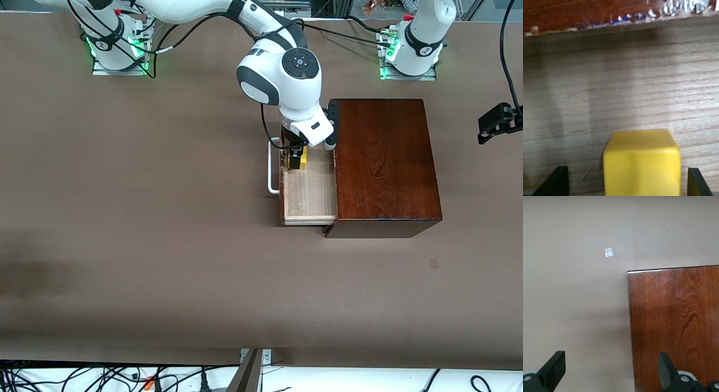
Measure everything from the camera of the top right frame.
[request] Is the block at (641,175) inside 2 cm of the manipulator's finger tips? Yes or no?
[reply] no
